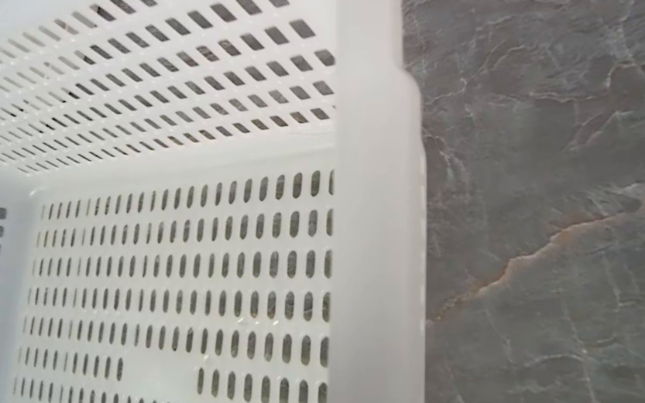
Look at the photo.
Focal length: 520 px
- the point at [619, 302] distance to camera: 155 mm.
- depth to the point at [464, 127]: 193 mm.
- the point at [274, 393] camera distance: 211 mm.
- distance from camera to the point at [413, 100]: 95 mm.
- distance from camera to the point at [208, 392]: 232 mm.
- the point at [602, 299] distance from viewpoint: 157 mm.
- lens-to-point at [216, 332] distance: 235 mm.
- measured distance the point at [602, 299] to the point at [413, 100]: 105 mm.
